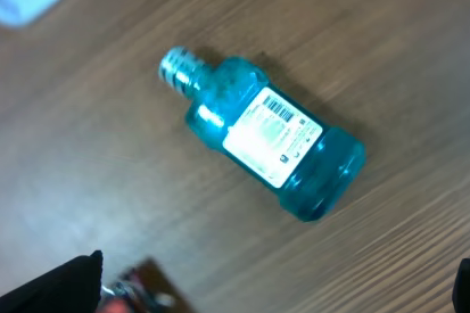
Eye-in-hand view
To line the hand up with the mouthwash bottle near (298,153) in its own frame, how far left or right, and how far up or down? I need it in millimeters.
Right by 15 mm; down by 53 mm
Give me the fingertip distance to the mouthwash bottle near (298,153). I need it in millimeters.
About 185 mm
